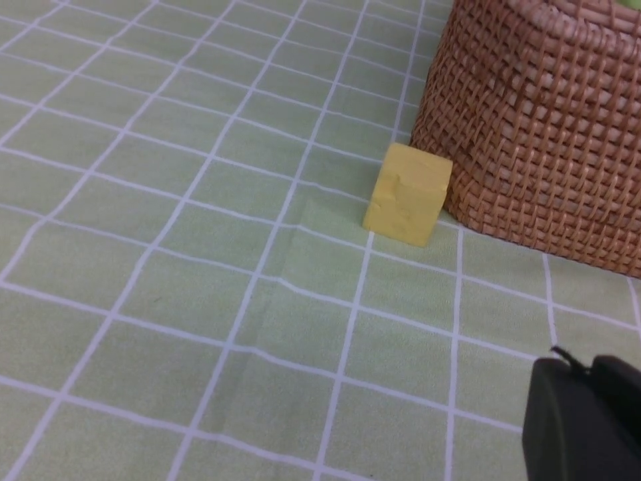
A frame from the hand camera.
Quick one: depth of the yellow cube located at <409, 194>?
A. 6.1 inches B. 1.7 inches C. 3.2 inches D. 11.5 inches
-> D
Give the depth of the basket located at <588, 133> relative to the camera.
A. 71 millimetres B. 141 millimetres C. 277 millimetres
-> C
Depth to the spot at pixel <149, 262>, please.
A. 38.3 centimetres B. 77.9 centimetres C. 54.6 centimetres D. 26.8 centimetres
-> D
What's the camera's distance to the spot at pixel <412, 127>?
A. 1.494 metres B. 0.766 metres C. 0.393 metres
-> C
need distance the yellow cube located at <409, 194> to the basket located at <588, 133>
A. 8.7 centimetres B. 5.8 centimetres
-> A
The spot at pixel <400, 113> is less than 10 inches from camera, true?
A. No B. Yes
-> A
